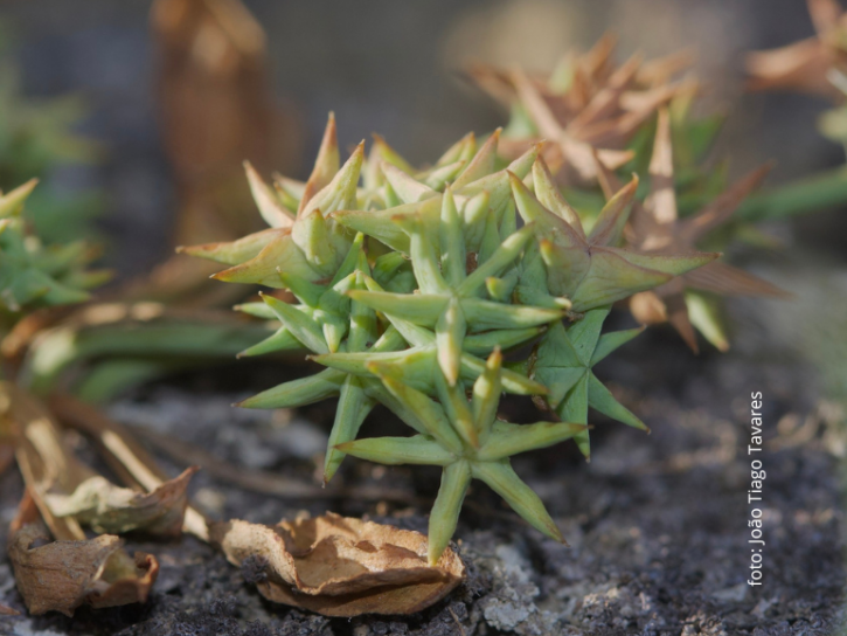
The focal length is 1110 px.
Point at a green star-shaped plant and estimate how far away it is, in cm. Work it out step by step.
Location: (464, 448)
Endpoints: (368, 364), (562, 537)
Size in pixels = √((562 - 368)² + (537 - 364)²) = 260 px
Actual size ≈ 1.5 cm
Depth = focal length × actual size / size in pixels = 1110 × 1.5 / 260 = 6.4 cm
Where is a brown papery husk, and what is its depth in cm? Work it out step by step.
Location: (341, 565)
Endpoints: (213, 539), (458, 581)
Size in pixels = √((458 - 213)² + (581 - 539)²) = 249 px
Actual size ≈ 1.6 cm
Depth = focal length × actual size / size in pixels = 1110 × 1.6 / 249 = 7.1 cm
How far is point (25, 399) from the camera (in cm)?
9.0
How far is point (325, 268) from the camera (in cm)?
7.0
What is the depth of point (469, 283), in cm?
6.4
